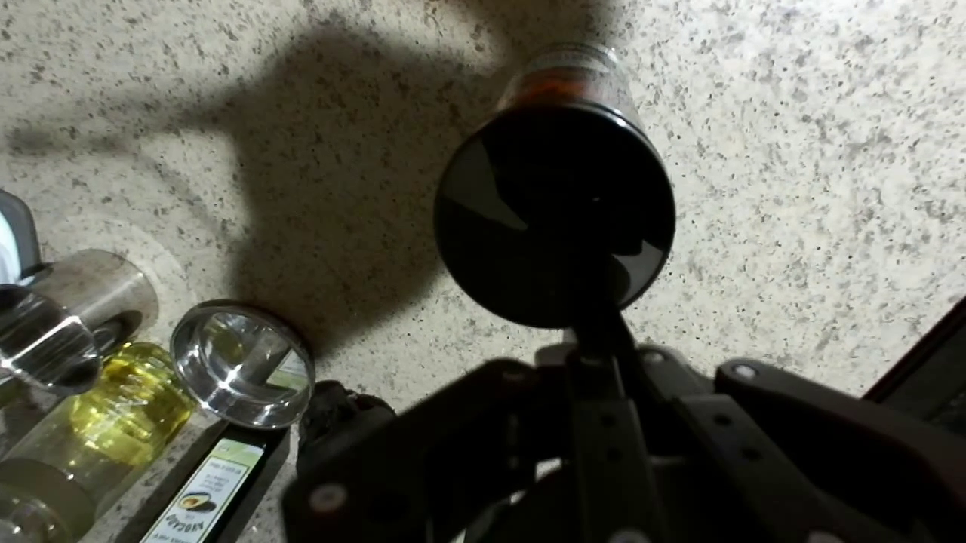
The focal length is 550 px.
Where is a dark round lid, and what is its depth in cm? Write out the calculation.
Location: (555, 210)
Endpoints: (434, 216), (674, 216)
Span in the image = 674 - 434 = 240 px
True span ≈ 7.5 cm
Distance = focal length · true span / span in the image = 550 · 7.5 / 240 = 17.2 cm
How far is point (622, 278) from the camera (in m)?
0.179
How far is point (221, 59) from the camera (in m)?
0.385
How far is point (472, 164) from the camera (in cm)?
17.1
